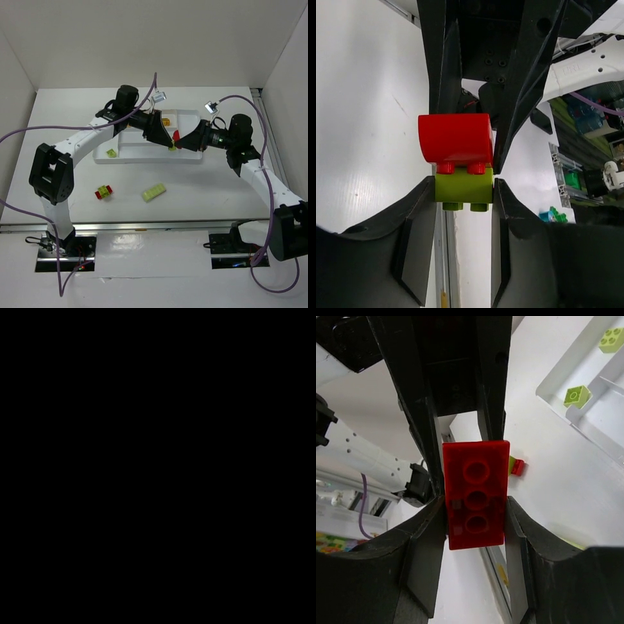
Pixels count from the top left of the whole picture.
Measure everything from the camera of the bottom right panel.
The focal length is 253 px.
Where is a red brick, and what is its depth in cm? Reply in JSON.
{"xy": [474, 492], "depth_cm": 12.6}
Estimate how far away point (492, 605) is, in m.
0.42
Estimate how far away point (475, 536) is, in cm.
13.4
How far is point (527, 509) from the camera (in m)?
0.45
